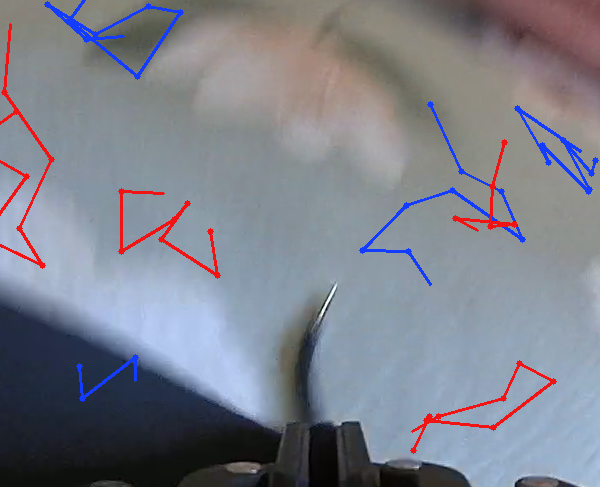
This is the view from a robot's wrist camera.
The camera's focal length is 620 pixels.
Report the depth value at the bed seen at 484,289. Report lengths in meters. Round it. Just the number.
0.33

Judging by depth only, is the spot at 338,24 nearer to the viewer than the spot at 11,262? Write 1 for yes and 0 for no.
0

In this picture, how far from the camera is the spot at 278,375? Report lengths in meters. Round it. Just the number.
0.24

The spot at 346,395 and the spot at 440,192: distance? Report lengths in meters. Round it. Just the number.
0.17

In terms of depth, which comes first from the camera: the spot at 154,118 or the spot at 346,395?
spot at 346,395

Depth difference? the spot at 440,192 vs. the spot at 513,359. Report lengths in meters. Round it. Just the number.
0.08

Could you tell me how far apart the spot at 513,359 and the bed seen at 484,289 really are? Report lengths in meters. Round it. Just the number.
0.05

